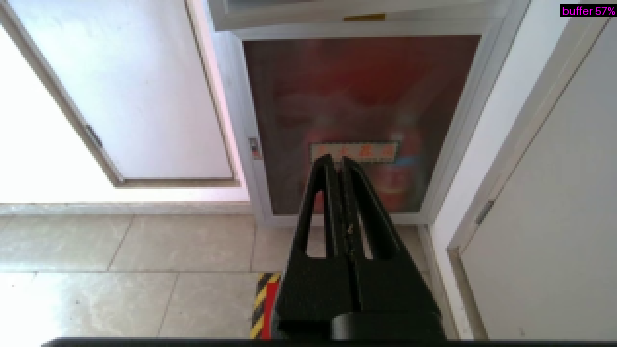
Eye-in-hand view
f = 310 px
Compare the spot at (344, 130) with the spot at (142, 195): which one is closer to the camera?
It's the spot at (344, 130).
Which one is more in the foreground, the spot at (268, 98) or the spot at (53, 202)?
The nearer one is the spot at (268, 98).
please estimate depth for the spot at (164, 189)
Roughly 1.37 metres.
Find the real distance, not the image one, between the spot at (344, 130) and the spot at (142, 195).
Close to 1.01 metres.
